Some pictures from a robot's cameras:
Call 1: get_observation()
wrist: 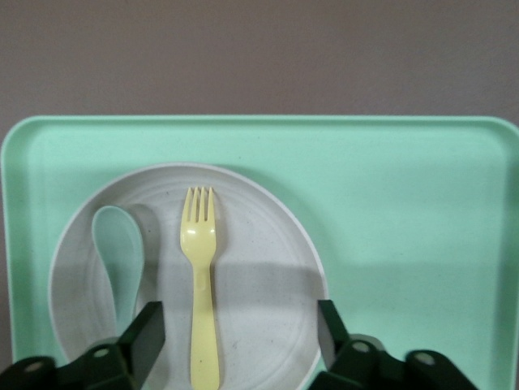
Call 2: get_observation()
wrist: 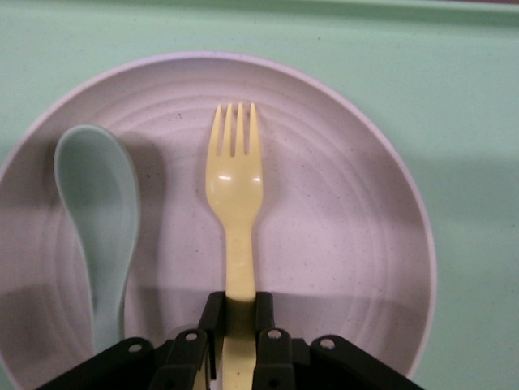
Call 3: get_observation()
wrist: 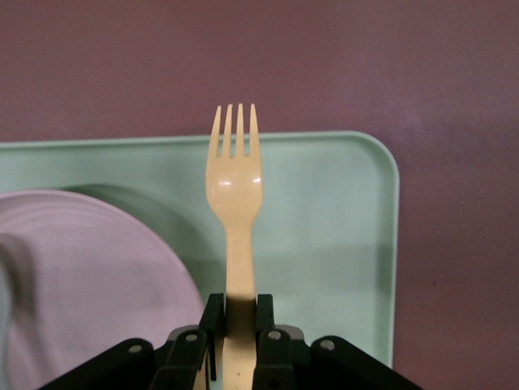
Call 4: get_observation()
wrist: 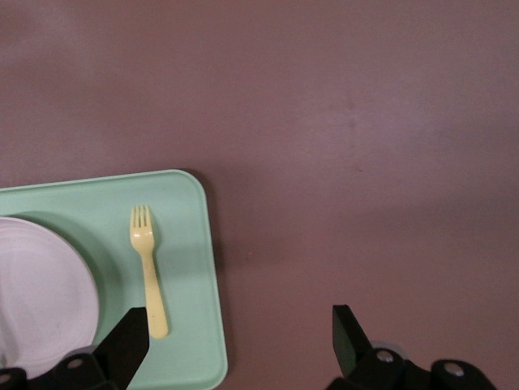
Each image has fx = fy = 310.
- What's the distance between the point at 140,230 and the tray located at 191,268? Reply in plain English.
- Roughly 7.3 cm in a straight line.
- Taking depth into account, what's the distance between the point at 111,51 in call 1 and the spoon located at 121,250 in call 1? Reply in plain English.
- They're about 15.1 cm apart.
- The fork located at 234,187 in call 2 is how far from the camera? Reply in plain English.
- Estimated at 14.5 cm.
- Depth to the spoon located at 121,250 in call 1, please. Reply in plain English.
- Around 23.8 cm.
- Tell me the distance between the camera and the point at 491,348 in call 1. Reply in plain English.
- 23.1 cm.
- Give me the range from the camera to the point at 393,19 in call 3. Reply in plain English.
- It's roughly 20.1 cm from the lens.
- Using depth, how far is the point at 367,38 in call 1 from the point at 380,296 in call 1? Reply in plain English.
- They're about 18.7 cm apart.
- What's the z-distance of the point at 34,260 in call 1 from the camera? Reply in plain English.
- I'd estimate 24.9 cm.
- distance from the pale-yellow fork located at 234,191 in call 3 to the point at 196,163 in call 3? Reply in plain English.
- roughly 7.5 cm
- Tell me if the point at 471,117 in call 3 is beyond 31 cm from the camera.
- No
